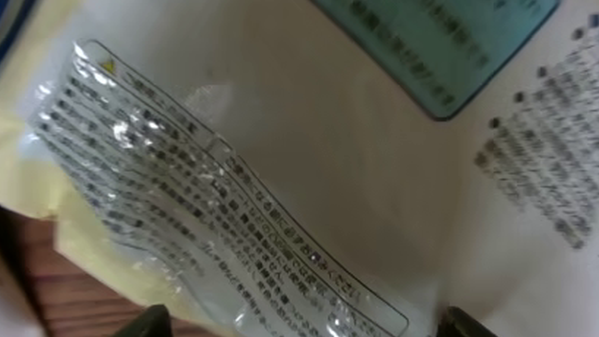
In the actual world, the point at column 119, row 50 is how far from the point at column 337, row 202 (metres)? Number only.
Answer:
0.051
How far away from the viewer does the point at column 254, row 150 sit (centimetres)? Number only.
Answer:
9.4
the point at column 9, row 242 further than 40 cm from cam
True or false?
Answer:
false
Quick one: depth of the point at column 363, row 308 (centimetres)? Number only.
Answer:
10.4
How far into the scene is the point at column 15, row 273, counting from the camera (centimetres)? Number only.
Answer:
15.4
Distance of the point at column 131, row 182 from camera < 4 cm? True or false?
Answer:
false
